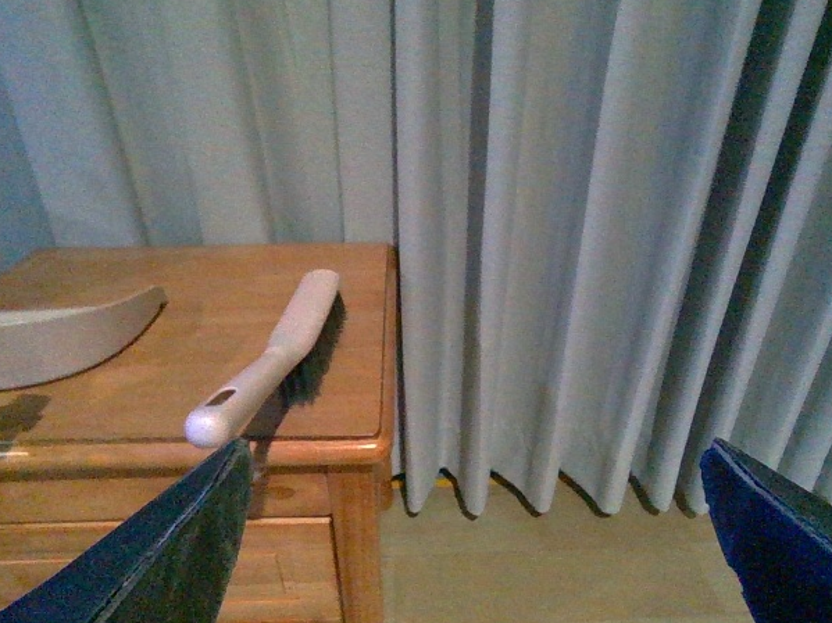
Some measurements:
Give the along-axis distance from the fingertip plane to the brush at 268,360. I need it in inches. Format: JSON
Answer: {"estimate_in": 9.8}
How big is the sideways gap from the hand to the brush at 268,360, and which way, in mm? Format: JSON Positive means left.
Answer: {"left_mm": 120}
